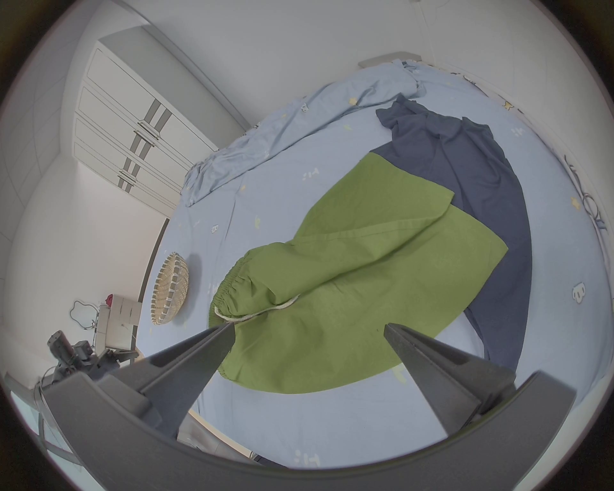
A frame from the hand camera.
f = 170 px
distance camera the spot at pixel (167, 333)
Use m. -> Estimated at 0.481 metres.
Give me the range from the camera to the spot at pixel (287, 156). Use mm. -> Looks like 545 millimetres.
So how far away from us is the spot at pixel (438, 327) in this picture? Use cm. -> Estimated at 16.2 centimetres.
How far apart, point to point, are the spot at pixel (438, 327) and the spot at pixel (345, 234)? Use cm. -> Somewhere around 19.6 centimetres.
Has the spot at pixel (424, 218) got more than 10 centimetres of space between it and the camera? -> yes
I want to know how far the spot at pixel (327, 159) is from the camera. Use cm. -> Around 43.1 centimetres.
